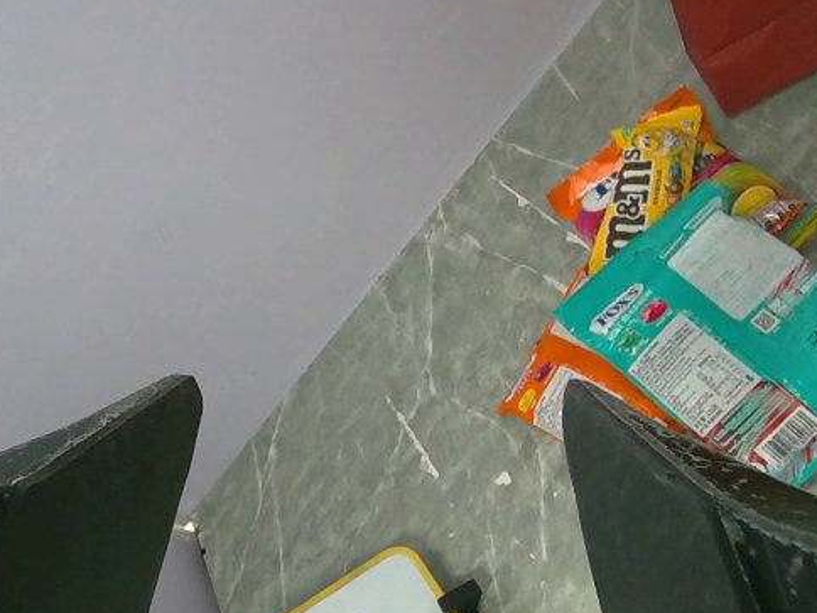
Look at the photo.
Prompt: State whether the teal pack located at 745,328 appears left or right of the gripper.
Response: right

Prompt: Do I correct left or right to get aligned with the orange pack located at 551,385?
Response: right

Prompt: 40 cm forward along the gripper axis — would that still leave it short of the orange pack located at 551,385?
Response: no

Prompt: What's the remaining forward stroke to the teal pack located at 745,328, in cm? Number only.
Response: 16.6

